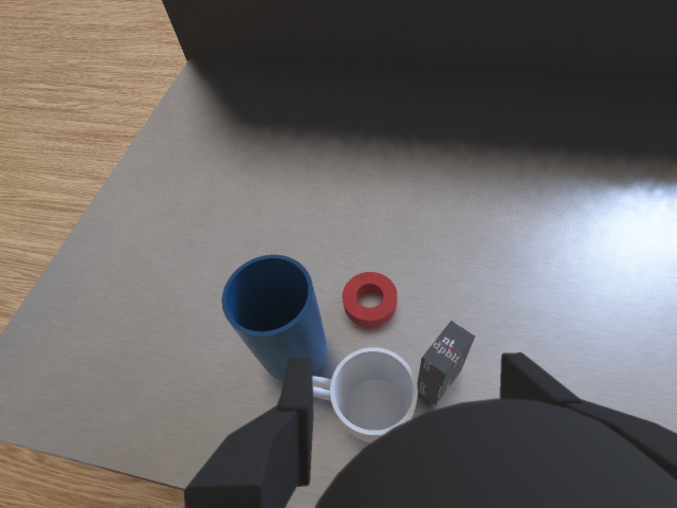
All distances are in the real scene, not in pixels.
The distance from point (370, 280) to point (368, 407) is 145 mm.
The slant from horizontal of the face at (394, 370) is 86 degrees.
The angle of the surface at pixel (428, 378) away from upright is 0 degrees.
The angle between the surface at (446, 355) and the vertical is 90 degrees.
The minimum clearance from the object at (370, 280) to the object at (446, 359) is 71 mm.
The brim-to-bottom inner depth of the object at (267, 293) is 128 mm.
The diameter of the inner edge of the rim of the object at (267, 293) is 75 mm.
